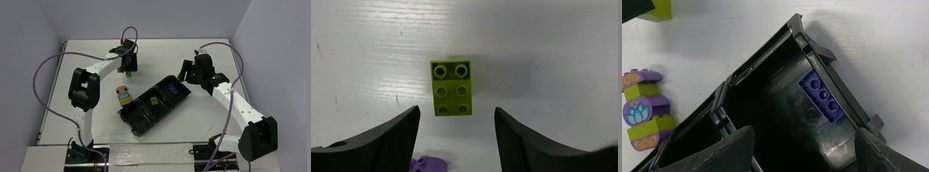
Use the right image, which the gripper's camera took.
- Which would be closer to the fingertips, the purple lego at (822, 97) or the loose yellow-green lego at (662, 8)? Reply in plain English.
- The closer one is the purple lego.
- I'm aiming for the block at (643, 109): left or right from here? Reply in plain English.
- That's left.
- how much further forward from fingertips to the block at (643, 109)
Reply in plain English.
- 142 millimeters forward.
